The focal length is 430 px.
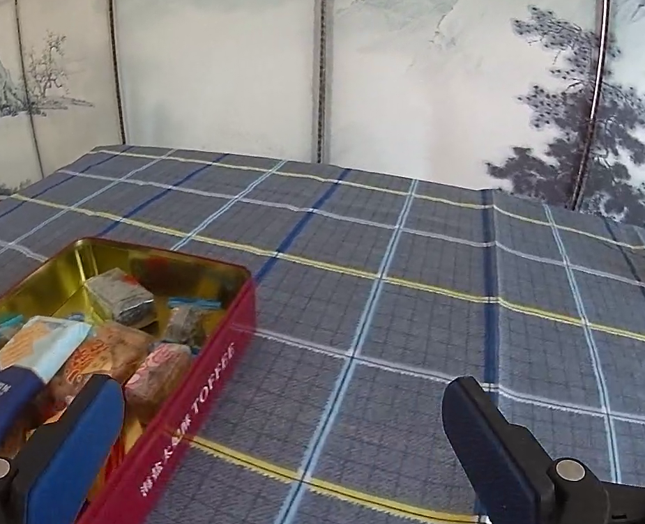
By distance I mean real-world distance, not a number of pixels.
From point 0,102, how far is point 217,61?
3.037ft

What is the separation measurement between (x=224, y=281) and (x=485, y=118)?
0.578m

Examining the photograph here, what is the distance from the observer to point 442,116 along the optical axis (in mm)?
712

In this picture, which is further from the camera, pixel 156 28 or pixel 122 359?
pixel 156 28

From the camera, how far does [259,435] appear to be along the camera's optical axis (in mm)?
247

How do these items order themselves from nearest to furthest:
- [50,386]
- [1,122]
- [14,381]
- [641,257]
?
[14,381]
[50,386]
[641,257]
[1,122]

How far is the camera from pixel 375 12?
0.653 meters

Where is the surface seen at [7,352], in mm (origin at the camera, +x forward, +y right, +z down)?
(225, -208, 61)

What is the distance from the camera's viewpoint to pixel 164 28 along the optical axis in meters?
0.766

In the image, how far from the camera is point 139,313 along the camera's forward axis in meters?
0.308

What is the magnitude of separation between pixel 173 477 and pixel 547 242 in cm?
47.7

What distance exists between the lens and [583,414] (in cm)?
26.1

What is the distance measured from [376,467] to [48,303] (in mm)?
293

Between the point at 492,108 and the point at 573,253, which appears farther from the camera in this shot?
the point at 492,108

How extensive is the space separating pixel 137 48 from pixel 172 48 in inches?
3.96

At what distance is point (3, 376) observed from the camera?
20.5 cm

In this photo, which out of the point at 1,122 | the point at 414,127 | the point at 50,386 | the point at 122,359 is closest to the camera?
the point at 50,386

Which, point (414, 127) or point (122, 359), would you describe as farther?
point (414, 127)

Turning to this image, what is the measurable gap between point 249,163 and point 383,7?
14.30 inches

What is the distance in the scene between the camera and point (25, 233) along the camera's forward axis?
44.4cm

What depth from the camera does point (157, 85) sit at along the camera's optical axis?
842 mm

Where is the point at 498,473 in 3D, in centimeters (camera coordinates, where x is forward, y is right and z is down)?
(7.6, 3.7, 4.3)

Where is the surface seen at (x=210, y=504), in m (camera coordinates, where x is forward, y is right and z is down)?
(0.203, -0.059, 0.134)
